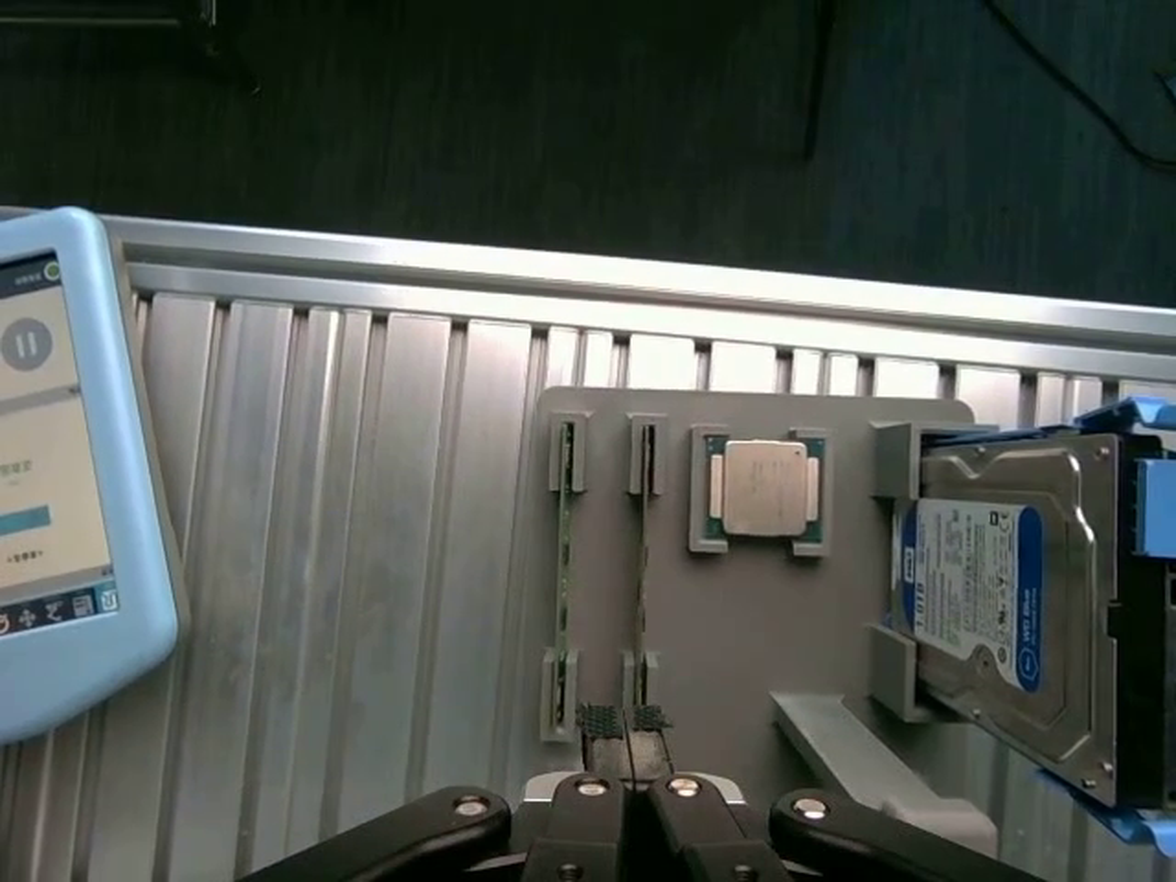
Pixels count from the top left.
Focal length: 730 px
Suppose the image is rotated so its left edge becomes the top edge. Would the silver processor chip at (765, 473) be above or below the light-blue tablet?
Below.
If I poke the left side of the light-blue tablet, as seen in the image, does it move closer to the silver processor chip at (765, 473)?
Yes.
